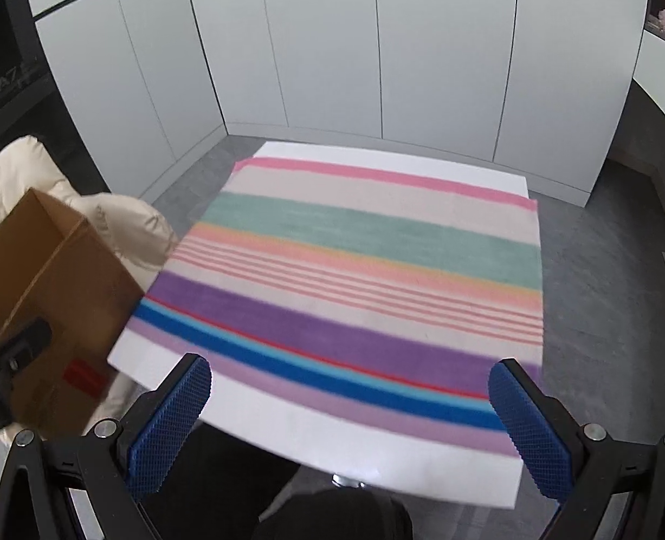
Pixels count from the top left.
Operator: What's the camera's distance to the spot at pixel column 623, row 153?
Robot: Approx. 118.0 cm.
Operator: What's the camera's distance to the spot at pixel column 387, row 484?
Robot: Approx. 27.6 cm.
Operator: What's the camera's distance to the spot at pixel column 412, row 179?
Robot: Approx. 54.7 cm.
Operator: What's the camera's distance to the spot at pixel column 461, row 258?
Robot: Approx. 43.2 cm.
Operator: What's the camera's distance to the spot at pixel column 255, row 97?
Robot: Approx. 140.5 cm.
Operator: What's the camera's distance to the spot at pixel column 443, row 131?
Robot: Approx. 115.6 cm.
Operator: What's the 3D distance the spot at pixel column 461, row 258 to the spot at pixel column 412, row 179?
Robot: Approx. 18.6 cm.
